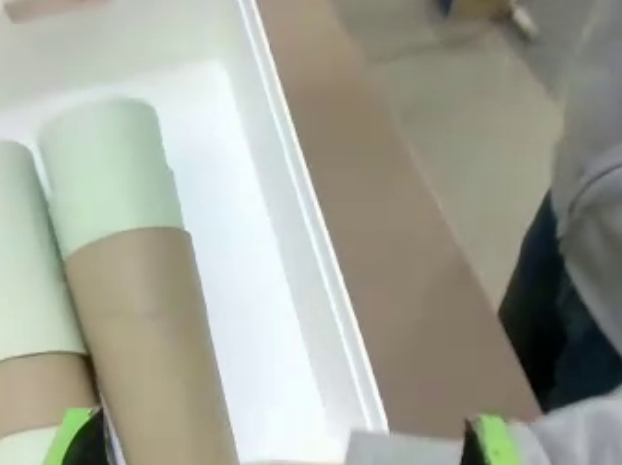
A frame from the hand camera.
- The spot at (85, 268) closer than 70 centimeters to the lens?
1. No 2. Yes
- 2
